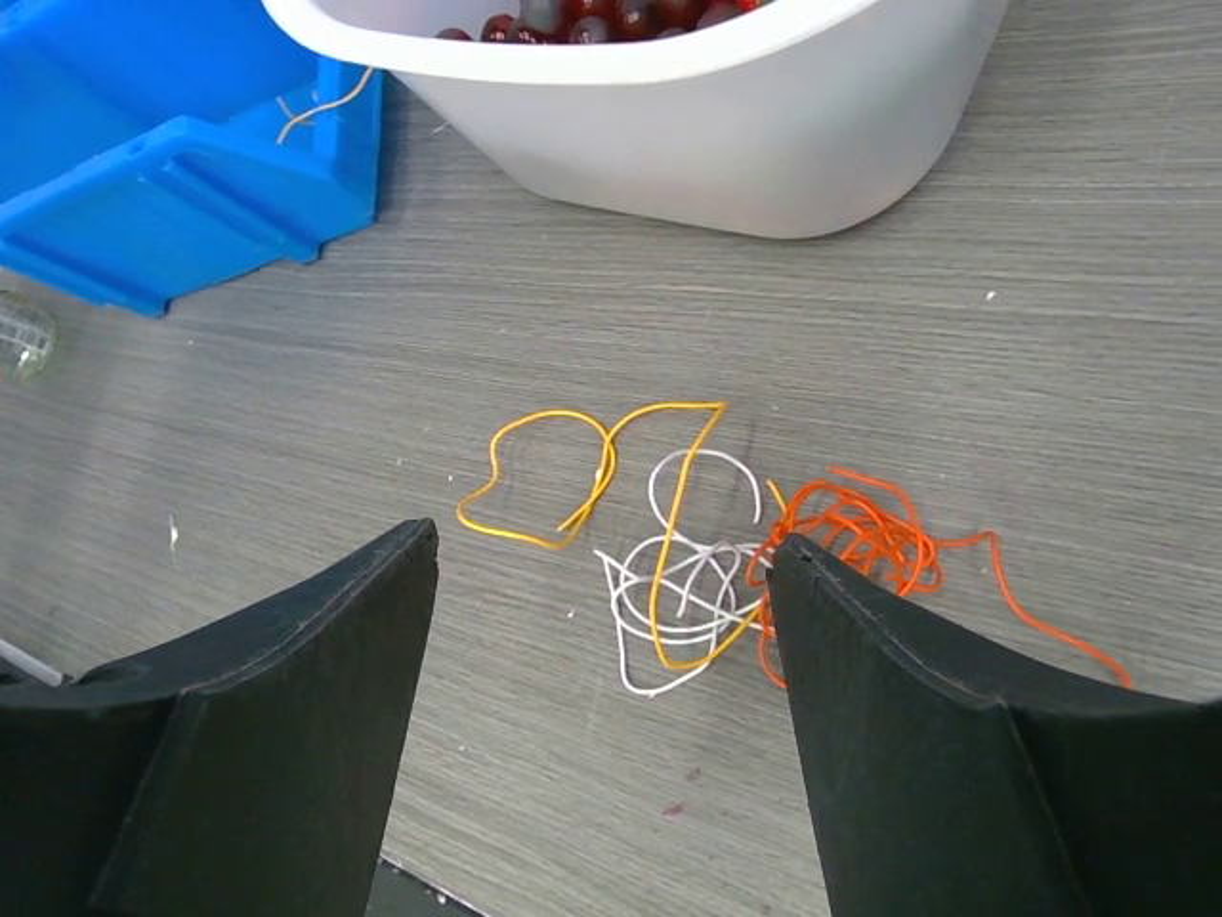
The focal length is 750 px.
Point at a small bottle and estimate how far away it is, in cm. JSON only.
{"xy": [27, 329], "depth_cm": 52.2}
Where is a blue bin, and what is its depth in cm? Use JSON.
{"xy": [149, 186], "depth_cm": 36.4}
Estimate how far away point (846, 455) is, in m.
0.290
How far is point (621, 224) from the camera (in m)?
0.360
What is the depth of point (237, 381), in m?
0.447
